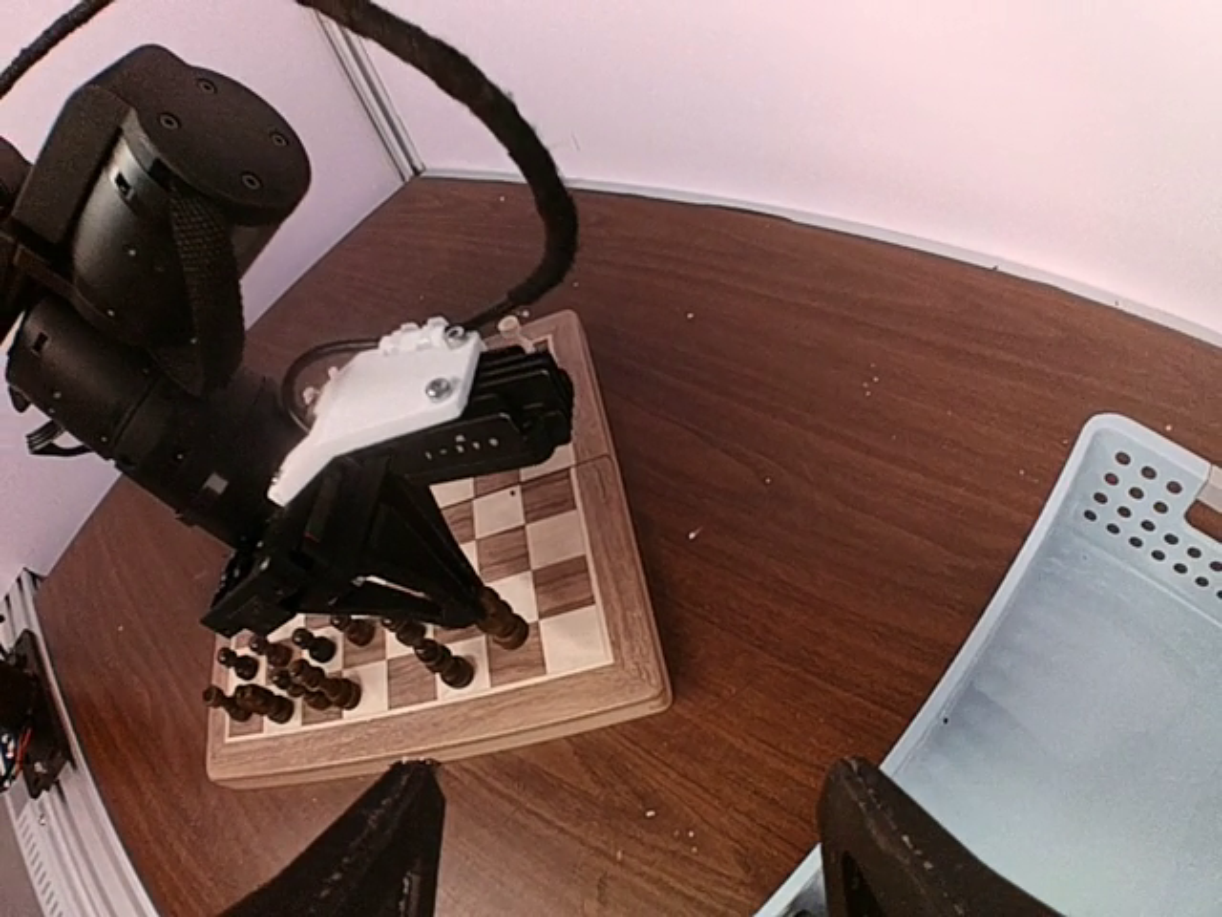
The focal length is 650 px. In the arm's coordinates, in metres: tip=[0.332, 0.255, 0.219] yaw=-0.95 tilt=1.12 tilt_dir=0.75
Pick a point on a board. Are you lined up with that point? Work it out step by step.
Board: at (545, 533)
Going straight down, the gripper lands at: (751, 859)
Gap right in the image ≈ -0.093 m
Gap up in the image ≈ 0.172 m
Image right, in the arm's axes = (cos(yaw), sin(yaw)) = (cos(-0.95), sin(-0.95)) = (0.582, -0.813)
Image up, in the arm's axes = (-sin(yaw), cos(yaw)) = (0.813, 0.582)
Move = gap right × image right + gap up × image up = -0.093 × (0.582, -0.813) + 0.172 × (0.813, 0.582) = (0.086, 0.176) m
Goal = tip + move = (0.332, 0.255) + (0.086, 0.176) = (0.418, 0.431) m
Length of the move = √(0.086² + 0.176²) = 0.196 m
Lined up (within 0.02 m)? 0.196 ≥ 0.02, so no
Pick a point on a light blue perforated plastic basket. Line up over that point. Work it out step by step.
Light blue perforated plastic basket: at (1062, 746)
Going straight down, the gripper lands at: (751, 859)
Gap right in the image ≈ 0.151 m
Gap up in the image ≈ 0.024 m
Image right, in the arm's axes = (cos(yaw), sin(yaw)) = (cos(-0.95), sin(-0.95)) = (0.582, -0.813)
Image up, in the arm's axes = (-sin(yaw), cos(yaw)) = (0.813, 0.582)
Move = gap right × image right + gap up × image up = 0.151 × (0.582, -0.813) + 0.024 × (0.813, 0.582) = (0.107, -0.109) m
Goal = tip + move = (0.332, 0.255) + (0.107, -0.109) = (0.439, 0.146) m
Length of the move = √(0.107² + (-0.109)²) = 0.153 m
Lined up before the move (within 0.02 m)? 0.153 ≥ 0.02, so no
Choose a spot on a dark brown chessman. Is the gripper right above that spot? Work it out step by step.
Dark brown chessman: at (214, 696)
Going straight down, the gripper lands at: (751, 859)
Gap right in the image ≈ -0.285 m
Gap up in the image ≈ 0.070 m
Image right, in the arm's axes = (cos(yaw), sin(yaw)) = (cos(-0.95), sin(-0.95)) = (0.582, -0.813)
Image up, in the arm's axes = (-sin(yaw), cos(yaw)) = (0.813, 0.582)
Move = gap right × image right + gap up × image up = -0.285 × (0.582, -0.813) + 0.070 × (0.813, 0.582) = (-0.109, 0.272) m
Goal = tip + move = (0.332, 0.255) + (-0.109, 0.272) = (0.223, 0.527) m
Length of the move = √((-0.109)² + 0.272²) = 0.293 m
Lined up (within 0.02 m)? 0.293 ≥ 0.02, so no
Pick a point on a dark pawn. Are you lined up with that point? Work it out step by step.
Dark pawn: at (319, 648)
Going straight down, the gripper lands at: (751, 859)
Gap right in the image ≈ -0.227 m
Gap up in the image ≈ 0.109 m
Image right, in the arm's axes = (cos(yaw), sin(yaw)) = (cos(-0.95), sin(-0.95)) = (0.582, -0.813)
Image up, in the arm's axes = (-sin(yaw), cos(yaw)) = (0.813, 0.582)
Move = gap right × image right + gap up × image up = -0.227 × (0.582, -0.813) + 0.109 × (0.813, 0.582) = (-0.043, 0.248) m
Goal = tip + move = (0.332, 0.255) + (-0.043, 0.248) = (0.289, 0.503) m
Length of the move = √((-0.043)² + 0.248²) = 0.252 m
Lined up (within 0.02 m)? 0.252 ≥ 0.02, so no
